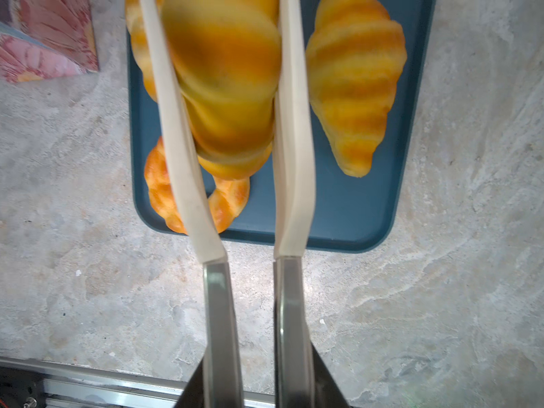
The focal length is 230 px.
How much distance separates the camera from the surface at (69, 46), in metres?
0.207
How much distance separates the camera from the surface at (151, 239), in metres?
0.259
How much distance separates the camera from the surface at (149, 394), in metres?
0.283
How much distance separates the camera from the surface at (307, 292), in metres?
0.257
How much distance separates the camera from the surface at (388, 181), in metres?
0.234
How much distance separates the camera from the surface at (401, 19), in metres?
0.219
